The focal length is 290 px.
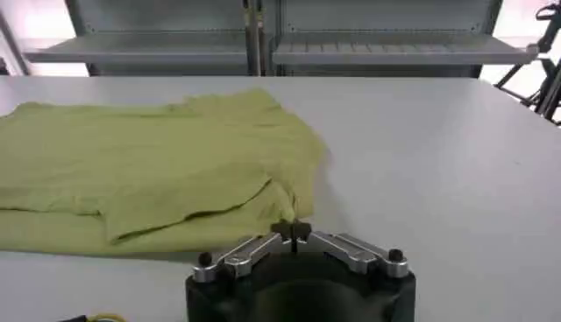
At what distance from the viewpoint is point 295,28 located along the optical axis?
2.847 feet

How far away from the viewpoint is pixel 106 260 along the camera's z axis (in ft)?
0.831
